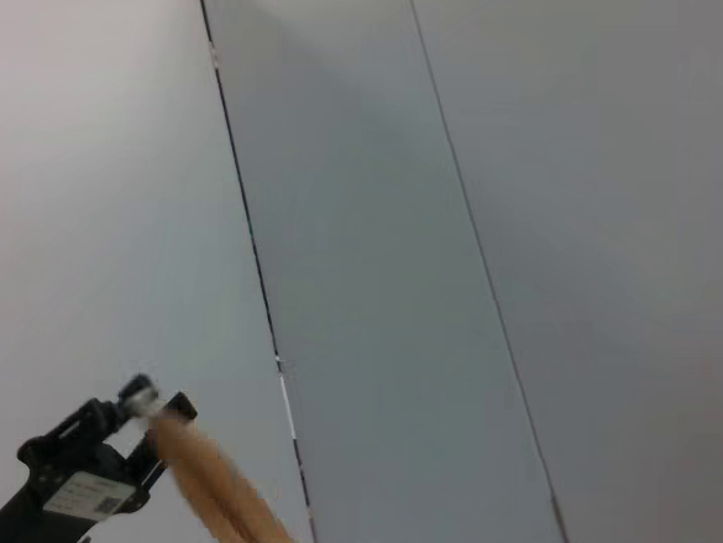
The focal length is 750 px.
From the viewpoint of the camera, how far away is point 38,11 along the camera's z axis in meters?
1.003

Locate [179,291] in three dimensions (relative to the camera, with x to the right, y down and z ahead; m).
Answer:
(-0.245, 0.027, 1.011)

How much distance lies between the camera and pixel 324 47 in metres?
1.035

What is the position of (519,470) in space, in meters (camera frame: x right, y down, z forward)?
(0.175, 0.220, 0.827)

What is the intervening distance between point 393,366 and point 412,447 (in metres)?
0.101

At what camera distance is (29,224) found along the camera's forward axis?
91.6 cm

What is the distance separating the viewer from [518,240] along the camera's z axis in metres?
0.836

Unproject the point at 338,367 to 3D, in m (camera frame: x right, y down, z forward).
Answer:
(-0.032, 0.131, 1.010)

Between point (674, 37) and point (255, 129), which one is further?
point (255, 129)

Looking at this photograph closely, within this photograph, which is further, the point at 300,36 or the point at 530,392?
the point at 300,36

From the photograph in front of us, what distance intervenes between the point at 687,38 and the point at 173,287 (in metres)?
0.676

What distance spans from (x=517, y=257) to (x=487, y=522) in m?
0.303

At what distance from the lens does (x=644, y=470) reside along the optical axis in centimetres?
74.8

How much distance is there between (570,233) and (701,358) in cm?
17.9

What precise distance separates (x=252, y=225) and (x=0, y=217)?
1.146 feet

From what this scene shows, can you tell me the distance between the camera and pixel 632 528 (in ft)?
2.476

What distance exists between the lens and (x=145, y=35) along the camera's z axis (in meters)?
1.109

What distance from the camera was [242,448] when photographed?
0.987 metres

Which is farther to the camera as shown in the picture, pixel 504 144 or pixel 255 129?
pixel 255 129

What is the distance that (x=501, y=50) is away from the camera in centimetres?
85.0

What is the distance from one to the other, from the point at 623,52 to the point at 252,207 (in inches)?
22.68
